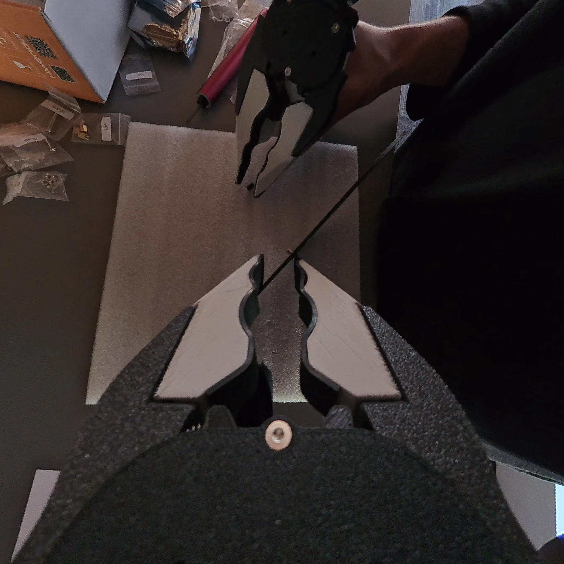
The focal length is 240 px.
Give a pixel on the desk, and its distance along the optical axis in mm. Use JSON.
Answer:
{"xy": [52, 274], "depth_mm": 248}

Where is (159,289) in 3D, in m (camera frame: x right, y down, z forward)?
(-0.133, 0.008, 0.255)

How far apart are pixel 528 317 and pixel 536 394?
0.147ft

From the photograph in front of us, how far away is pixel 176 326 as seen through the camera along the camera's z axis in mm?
85

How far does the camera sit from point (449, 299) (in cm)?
18.1

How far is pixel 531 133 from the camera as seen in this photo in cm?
14.3

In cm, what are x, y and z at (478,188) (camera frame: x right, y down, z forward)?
(13.8, -6.6, 16.6)

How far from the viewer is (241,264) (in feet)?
0.881

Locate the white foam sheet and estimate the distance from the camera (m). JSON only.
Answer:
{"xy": [189, 232], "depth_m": 0.269}

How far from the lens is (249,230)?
0.906 ft

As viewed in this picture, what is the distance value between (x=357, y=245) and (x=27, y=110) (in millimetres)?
416

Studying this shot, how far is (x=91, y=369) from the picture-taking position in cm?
23.5

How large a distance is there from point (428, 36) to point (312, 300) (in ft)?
0.935

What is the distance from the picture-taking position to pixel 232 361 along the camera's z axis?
7.2 cm

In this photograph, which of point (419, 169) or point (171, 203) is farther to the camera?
point (171, 203)

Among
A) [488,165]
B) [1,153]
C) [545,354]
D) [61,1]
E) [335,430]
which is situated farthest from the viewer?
[1,153]

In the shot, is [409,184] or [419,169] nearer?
[419,169]

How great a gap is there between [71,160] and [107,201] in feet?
0.210

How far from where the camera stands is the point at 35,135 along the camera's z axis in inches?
10.43
